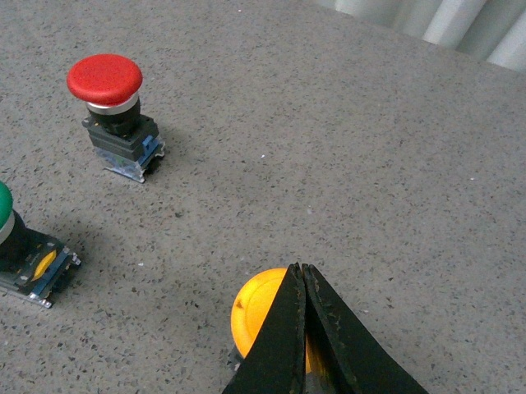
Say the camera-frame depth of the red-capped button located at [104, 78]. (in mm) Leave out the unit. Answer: 176
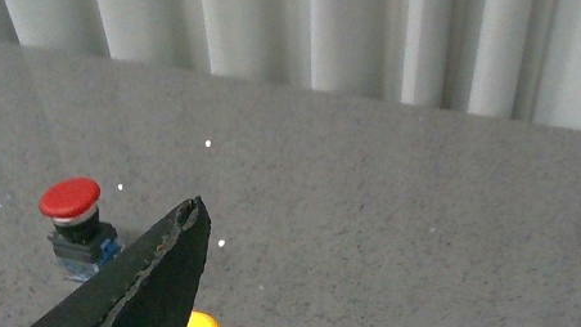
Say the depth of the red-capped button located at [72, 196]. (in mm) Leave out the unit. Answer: 357
